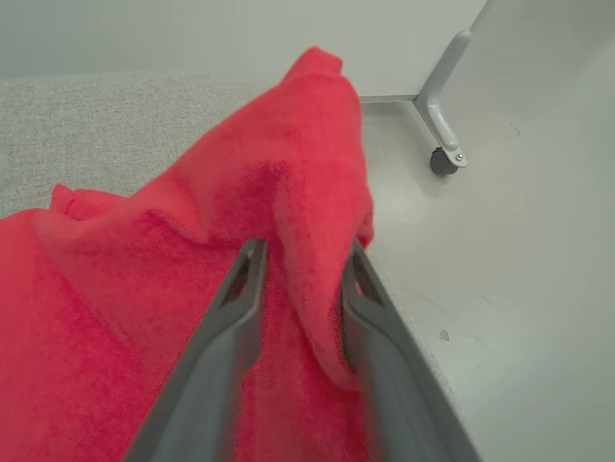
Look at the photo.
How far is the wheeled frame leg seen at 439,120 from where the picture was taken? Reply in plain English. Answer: Looks like 915 mm.
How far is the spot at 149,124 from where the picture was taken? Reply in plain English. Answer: Looks like 302 mm.
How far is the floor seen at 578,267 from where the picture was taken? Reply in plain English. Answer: Looks like 901 mm.
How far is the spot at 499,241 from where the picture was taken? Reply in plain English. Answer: Looks like 883 mm.
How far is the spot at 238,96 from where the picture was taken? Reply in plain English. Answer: Looks like 360 mm.
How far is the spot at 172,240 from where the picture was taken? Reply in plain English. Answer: Looks like 131 mm.
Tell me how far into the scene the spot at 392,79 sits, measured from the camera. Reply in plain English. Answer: 847 mm from the camera.
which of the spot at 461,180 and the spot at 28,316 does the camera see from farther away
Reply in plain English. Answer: The spot at 461,180 is further away.
